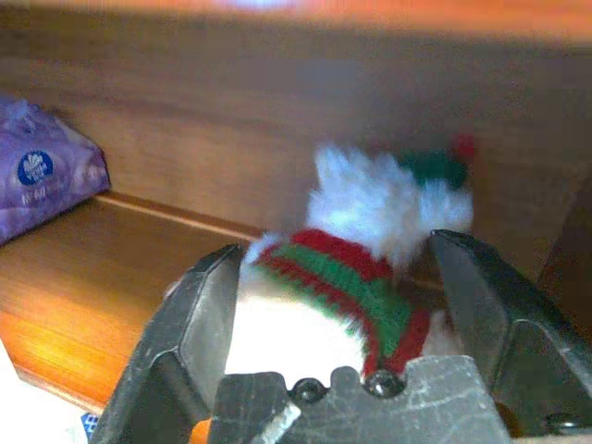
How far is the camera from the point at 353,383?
2.47 inches

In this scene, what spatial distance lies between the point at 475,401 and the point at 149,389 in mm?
55

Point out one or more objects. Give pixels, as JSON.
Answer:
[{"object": "toy", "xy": [370, 231]}, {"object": "purple box", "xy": [42, 180]}]

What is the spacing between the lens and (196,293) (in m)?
0.08

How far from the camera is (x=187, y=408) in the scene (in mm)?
75

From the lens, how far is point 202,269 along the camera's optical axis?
0.306 ft

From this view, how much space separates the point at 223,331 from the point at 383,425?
4.9 centimetres

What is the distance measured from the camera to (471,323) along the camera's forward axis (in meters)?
0.09

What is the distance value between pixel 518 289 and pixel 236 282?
0.07m

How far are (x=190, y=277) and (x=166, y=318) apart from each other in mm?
16

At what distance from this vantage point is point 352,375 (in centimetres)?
6.5

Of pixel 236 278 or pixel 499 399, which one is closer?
pixel 499 399

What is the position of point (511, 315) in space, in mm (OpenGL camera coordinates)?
(43, -18, -70)

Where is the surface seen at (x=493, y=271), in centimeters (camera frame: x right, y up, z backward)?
(4.7, -1.2, -8.3)

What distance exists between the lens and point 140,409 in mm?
62

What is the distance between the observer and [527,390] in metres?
0.07

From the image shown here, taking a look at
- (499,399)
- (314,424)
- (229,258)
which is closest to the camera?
(314,424)
